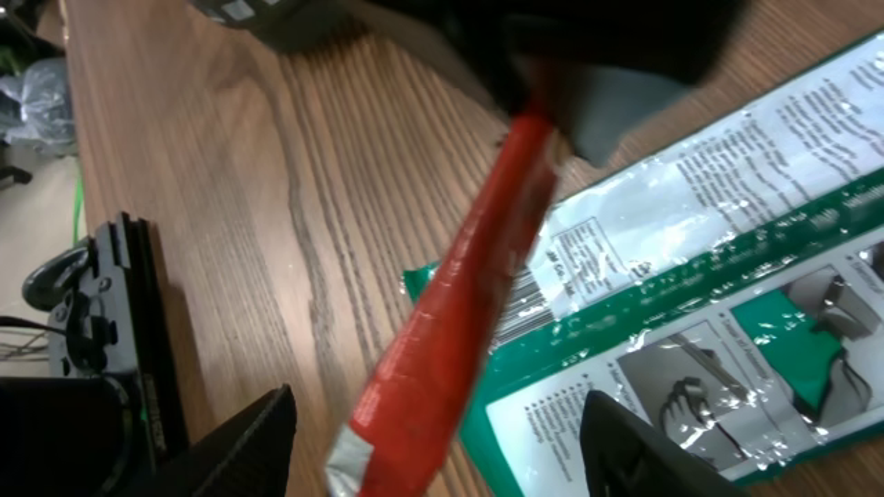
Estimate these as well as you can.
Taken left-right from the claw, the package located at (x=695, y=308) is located 103 mm to the right.
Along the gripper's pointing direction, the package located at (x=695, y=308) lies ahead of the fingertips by 81 mm.
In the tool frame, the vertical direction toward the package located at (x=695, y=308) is down.
